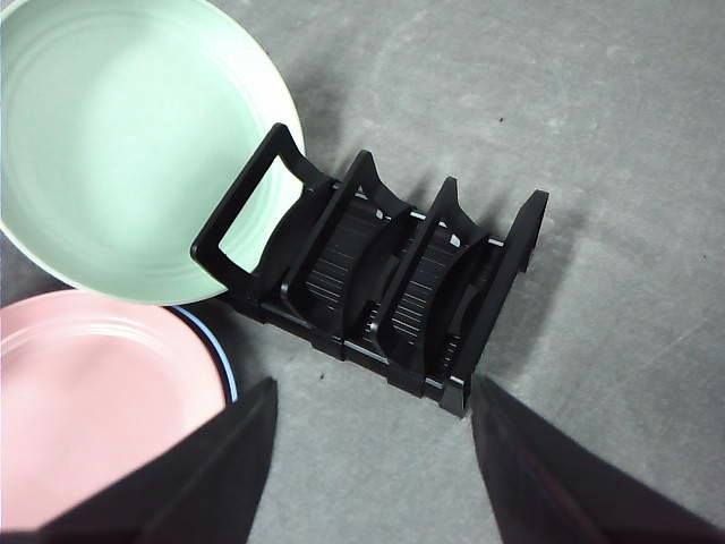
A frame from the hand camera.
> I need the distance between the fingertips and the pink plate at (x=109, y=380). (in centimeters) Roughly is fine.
about 29cm
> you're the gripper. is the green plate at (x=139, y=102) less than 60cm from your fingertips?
yes
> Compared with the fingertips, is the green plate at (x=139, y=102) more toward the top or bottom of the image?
top
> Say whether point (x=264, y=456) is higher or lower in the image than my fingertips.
lower
